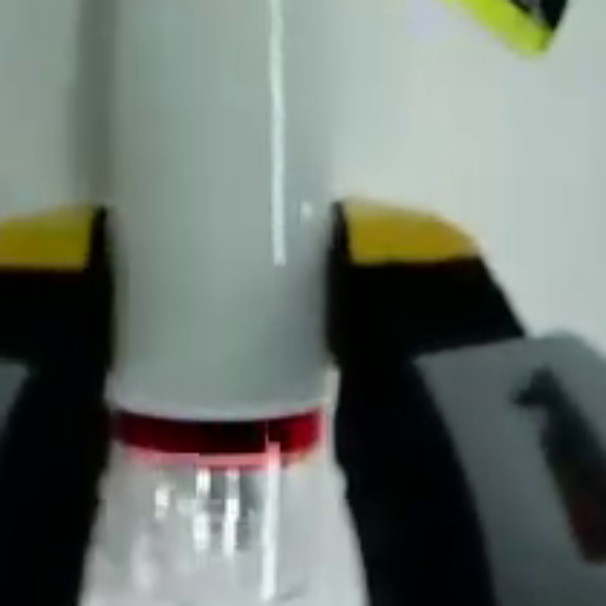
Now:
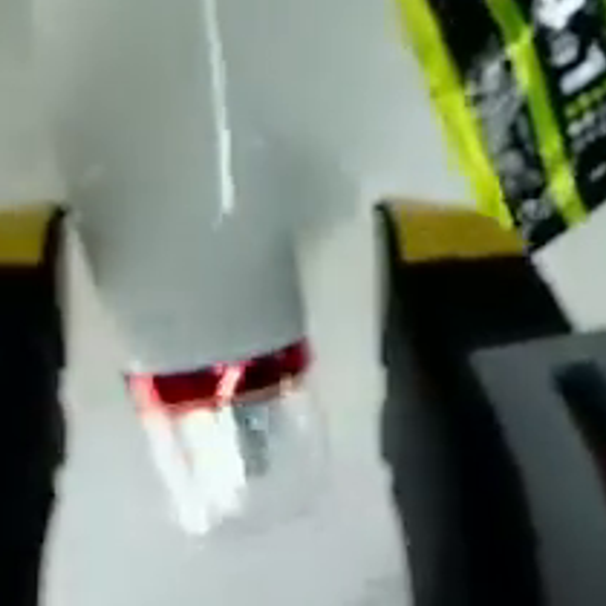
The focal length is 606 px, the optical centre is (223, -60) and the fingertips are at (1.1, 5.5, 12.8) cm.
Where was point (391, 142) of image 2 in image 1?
[346, 12]
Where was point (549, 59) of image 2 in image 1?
out of view
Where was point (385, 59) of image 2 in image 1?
out of view
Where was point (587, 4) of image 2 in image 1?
out of view
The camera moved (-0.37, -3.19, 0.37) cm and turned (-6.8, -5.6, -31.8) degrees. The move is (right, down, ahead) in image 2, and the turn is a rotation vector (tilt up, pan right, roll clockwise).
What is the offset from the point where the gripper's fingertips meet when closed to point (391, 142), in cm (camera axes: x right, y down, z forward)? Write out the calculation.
Match in image 1: (346, 12)
Lens distortion: too large to triangulate
Depth by eye: about 13.7 cm
Right of the camera: about 4.1 cm
Down from the camera: about 4.9 cm
Offset = (right, down, depth) - fingertips = (4.1, 4.9, 13.7) - (1.1, 5.5, 12.8) = (3.0, -0.6, 0.9) cm
Is that point where the fingertips would close? maybe
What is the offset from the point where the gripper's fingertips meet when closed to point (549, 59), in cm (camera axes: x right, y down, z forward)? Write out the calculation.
Match in image 1: out of view, so can't triangulate
Depth by eye: about 14.4 cm
Right of the camera: about 8.8 cm
Down from the camera: about 3.2 cm
Offset = (right, down, depth) - fingertips = (8.8, 3.2, 14.4) - (1.1, 5.5, 12.8) = (7.7, -2.3, 1.6) cm
Is that point where the fingertips would close? no
